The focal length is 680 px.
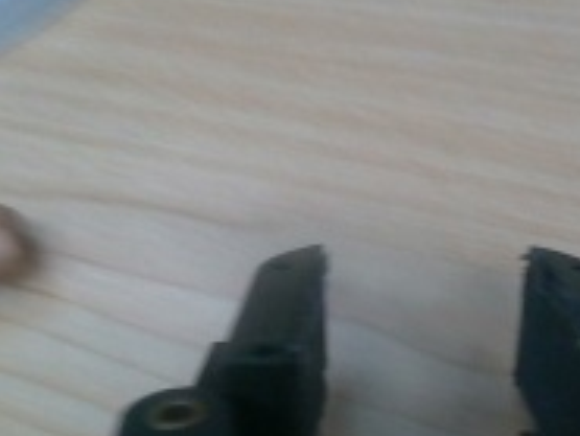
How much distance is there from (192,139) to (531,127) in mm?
72

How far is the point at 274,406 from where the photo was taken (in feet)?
0.238

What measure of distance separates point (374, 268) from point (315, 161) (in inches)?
1.14

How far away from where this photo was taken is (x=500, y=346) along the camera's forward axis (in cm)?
11.3

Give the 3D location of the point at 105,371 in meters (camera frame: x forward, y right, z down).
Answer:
(0.122, -0.032, 0.027)

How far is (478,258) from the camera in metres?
0.124

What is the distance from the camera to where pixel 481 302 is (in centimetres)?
11.9

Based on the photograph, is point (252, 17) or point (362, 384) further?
point (252, 17)

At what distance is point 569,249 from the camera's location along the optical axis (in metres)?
0.122

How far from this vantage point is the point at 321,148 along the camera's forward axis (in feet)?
0.476

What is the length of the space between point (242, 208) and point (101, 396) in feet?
0.146

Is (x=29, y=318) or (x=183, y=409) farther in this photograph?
(x=29, y=318)

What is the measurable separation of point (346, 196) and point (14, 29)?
9.7cm

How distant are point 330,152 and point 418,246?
3.0 centimetres

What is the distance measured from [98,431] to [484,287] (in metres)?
0.071

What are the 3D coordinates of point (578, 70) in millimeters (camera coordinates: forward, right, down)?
(149, 64, -33)

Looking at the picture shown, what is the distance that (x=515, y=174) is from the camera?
134mm

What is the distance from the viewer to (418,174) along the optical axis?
13.8 cm

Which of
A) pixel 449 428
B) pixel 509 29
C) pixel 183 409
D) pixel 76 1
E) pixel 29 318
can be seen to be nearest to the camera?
pixel 183 409

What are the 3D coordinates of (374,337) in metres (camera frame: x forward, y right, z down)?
(0.118, 0.015, 0.021)

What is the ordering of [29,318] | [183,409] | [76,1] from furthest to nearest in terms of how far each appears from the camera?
[76,1] → [29,318] → [183,409]

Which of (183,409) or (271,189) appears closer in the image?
(183,409)

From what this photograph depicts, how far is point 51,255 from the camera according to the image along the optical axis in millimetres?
139
